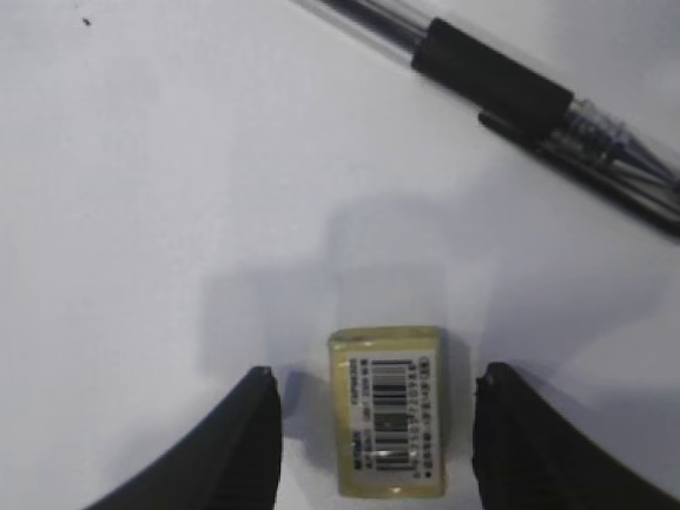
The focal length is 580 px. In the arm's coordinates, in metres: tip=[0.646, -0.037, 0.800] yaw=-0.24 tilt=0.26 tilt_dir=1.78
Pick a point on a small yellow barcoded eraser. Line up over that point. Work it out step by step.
Small yellow barcoded eraser: pixel (389, 428)
Spot straight below the gripper: (373, 381)
Offset right in the picture ≈ 0.004 m
Offset up in the picture ≈ -0.006 m
Picture right, in the arm's axes = (cos(yaw), sin(yaw)) = (cos(-0.24), sin(-0.24)) = (0.971, -0.238)
Picture up, in the arm's axes = (-sin(yaw), cos(yaw)) = (0.238, 0.971)
Move = offset right × picture right + offset up × picture up = 0.004 × (0.971, -0.238) + (-0.006) × (0.238, 0.971) = (0.002, -0.007) m
Goal = tip + move = (0.646, -0.037) + (0.002, -0.007) = (0.648, -0.044) m
Length of the move = √(0.002² + (-0.007)²) = 0.007 m
Lined up already (within 0.02 m)? 0.007 < 0.02, so yes
